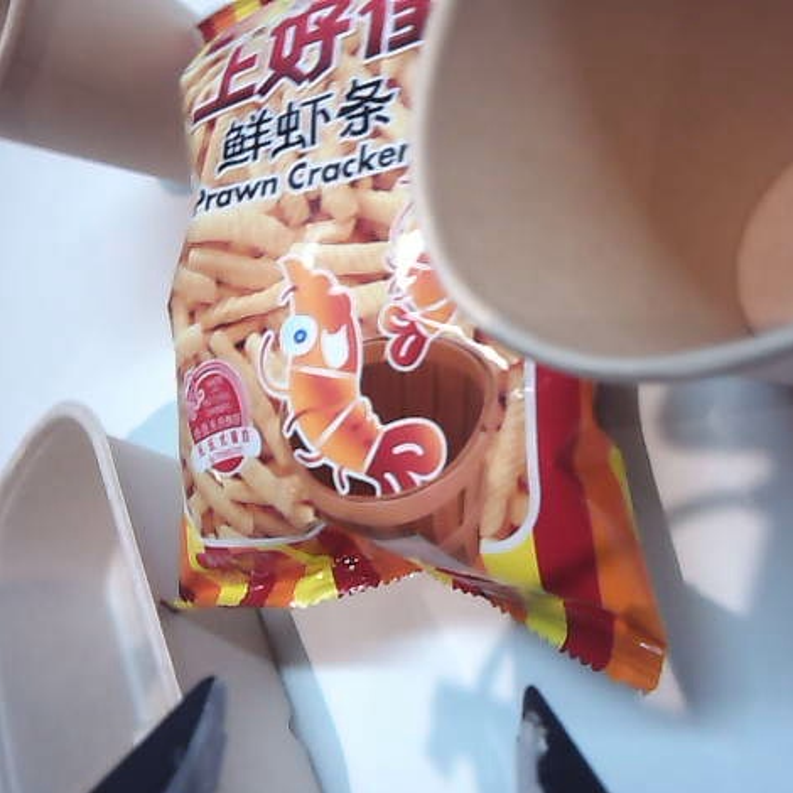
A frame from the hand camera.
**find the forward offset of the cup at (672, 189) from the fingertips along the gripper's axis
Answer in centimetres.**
7.9

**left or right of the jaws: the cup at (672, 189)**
right

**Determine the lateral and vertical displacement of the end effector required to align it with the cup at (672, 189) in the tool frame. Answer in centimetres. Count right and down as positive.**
(5.0, -4.1)

